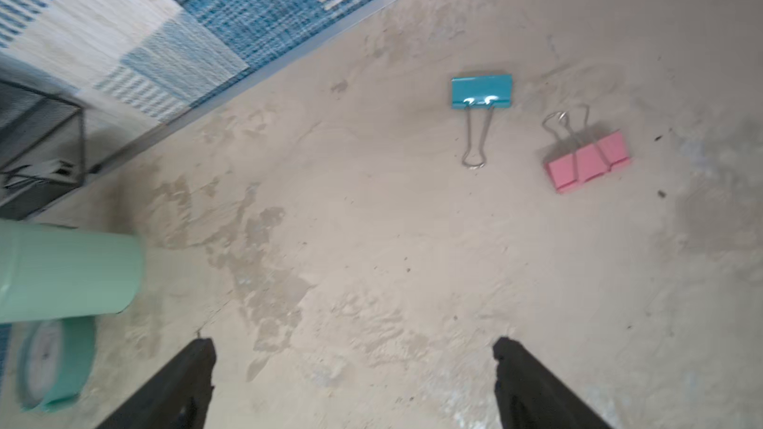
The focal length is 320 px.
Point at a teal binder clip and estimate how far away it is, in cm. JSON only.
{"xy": [485, 92], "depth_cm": 28.7}
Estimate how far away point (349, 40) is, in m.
0.39
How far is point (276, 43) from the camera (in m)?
0.45
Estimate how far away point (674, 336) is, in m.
0.21
